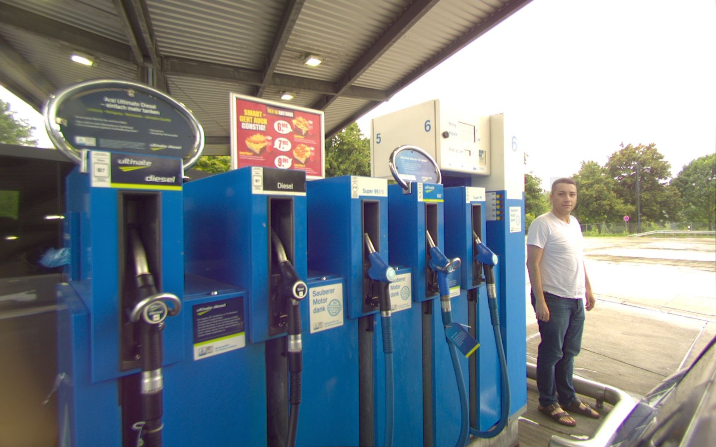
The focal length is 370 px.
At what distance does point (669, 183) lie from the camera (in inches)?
2007

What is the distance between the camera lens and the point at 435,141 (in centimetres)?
187

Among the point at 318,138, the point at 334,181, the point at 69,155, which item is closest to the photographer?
the point at 318,138

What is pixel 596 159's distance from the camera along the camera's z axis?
50313mm

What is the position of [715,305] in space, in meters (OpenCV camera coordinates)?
(6.45, 1.47, 6.59)

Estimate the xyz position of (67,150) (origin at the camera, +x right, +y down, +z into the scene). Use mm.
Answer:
(-1561, -362, 2020)

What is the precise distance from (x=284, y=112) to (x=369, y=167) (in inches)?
15.6

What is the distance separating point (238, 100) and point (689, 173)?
6806 centimetres

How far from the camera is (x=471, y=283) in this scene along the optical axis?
29.2ft

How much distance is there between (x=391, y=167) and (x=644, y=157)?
5966 cm

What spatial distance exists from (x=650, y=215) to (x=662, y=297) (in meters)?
57.0

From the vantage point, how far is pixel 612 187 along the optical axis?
159 ft

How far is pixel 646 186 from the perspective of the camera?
5221 cm

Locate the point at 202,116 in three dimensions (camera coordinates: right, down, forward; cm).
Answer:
(-44, -29, 108)

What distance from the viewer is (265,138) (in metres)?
1.30

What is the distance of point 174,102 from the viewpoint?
3.32 feet

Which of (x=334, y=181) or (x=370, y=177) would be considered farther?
(x=334, y=181)

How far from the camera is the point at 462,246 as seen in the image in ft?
70.7

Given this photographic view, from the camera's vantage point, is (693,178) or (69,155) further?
(693,178)

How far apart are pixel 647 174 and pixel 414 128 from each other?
60.0 m

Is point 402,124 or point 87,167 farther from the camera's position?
point 402,124

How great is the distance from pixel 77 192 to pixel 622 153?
63408 mm

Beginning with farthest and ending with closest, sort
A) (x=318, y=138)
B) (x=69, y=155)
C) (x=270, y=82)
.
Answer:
(x=69, y=155) > (x=318, y=138) > (x=270, y=82)
